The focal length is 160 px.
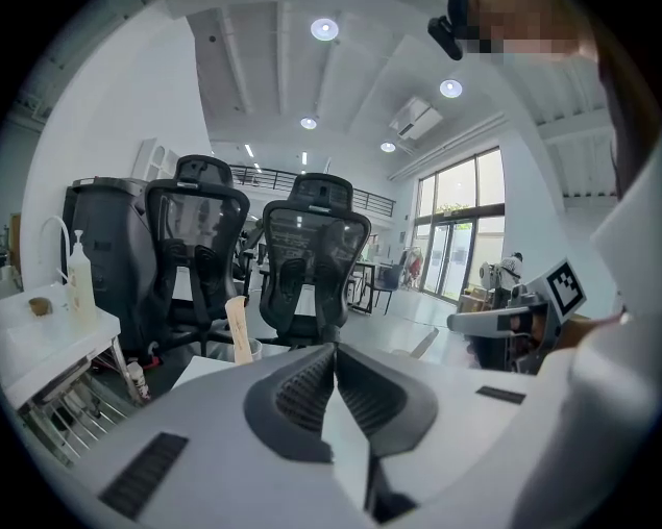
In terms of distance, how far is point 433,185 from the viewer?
15.442 feet

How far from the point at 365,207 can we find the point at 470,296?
4794 millimetres

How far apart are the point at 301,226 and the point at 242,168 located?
6300mm

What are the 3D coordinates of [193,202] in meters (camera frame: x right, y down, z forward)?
(-0.594, -0.271, 0.530)

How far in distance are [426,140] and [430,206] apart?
233.5cm

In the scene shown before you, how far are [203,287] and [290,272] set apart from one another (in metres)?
0.450

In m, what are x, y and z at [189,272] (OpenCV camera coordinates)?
(-0.639, 0.033, 0.570)

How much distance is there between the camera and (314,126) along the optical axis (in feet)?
13.971

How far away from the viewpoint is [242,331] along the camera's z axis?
0.265 m

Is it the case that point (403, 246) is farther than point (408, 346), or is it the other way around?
point (403, 246)

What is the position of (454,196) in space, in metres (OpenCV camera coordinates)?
(3.749, -2.110, 3.879)

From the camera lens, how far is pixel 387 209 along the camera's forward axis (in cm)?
618.2

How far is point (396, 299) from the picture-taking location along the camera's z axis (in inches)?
134.42

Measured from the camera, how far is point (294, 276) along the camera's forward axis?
0.809 metres

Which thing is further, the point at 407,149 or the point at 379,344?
the point at 407,149

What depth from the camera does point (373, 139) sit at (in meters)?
4.765

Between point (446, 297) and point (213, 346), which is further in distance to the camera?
point (446, 297)

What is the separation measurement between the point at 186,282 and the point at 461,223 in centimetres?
553.4

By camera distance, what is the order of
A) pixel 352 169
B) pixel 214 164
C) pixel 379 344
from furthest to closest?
1. pixel 352 169
2. pixel 379 344
3. pixel 214 164

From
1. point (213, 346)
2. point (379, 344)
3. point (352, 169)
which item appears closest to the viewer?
point (213, 346)

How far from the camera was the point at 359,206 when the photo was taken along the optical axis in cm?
603.1

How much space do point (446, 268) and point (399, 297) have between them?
6.189 feet

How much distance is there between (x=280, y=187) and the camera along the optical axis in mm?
5434
